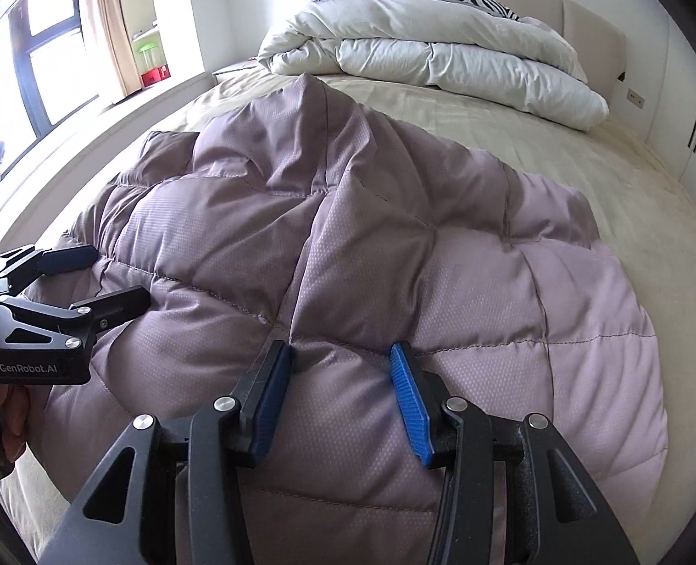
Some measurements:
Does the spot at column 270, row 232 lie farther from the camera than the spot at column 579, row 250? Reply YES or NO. NO
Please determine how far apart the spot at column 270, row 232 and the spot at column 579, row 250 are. about 207 mm
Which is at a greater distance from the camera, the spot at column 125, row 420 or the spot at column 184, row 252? the spot at column 184, row 252
